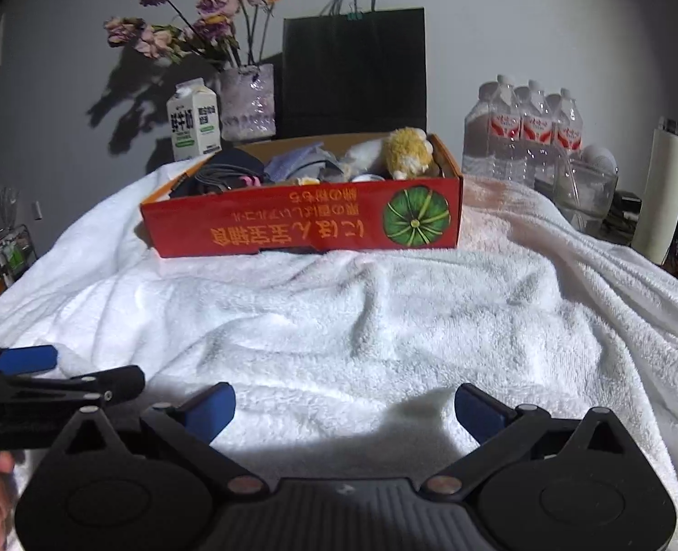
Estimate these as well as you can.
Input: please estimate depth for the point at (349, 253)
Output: 311 mm
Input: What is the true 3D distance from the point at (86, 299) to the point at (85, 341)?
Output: 38 mm
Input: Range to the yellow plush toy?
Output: 359 mm
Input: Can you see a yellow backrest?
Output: No
